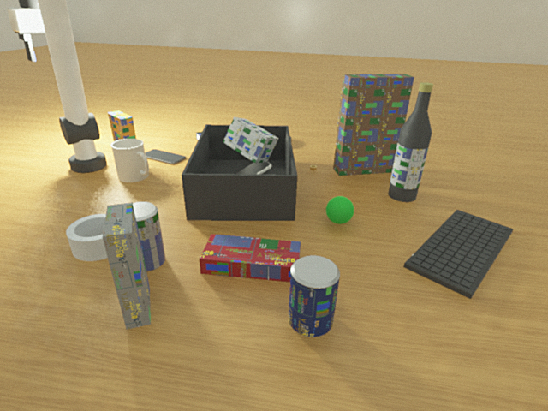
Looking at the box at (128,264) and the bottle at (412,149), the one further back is the bottle.
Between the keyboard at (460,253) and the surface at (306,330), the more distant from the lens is the keyboard at (460,253).
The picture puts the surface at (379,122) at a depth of 1037 mm.
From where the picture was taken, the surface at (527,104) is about 1985 mm away.
